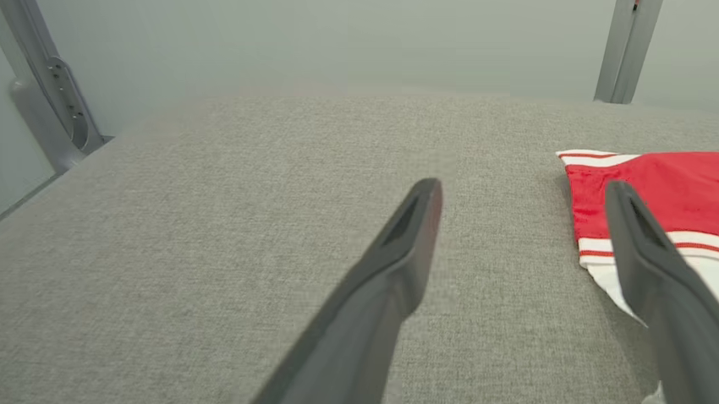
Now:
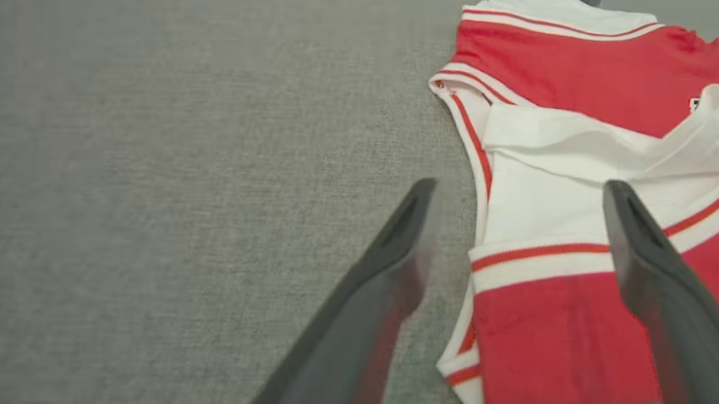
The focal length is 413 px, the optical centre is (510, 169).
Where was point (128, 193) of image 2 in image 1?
[349, 210]
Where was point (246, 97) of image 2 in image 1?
[405, 160]
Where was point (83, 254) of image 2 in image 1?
[331, 239]
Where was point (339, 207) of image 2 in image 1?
[471, 218]
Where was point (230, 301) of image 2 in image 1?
hidden
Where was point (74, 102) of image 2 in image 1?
[304, 163]
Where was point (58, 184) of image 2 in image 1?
[308, 205]
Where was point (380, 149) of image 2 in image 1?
[490, 188]
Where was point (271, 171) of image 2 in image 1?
hidden
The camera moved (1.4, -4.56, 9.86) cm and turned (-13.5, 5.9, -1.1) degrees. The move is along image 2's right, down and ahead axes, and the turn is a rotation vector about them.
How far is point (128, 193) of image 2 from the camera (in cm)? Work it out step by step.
In image 1: (349, 210)
Lens distortion: too large to triangulate
Depth by eye ~ 14.7 cm
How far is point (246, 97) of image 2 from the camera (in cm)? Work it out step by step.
In image 1: (405, 160)
Lens distortion: small
With the camera's turn undone = (405, 160) rotated by (13.5, -5.9, 1.1) degrees = (355, 56)
Parallax in x = 355 - 246 = 109 px
Pixels from centre = 355 - 510 = -155 px
Depth = (focal length * move right - pixels from centre * move ahead) / parallax = (413 * 1.4 - (-155) * 9.86) / 109 = (578.2 - (-1528.3)) / 109 = 2106.5 / 109 = 19.3 cm
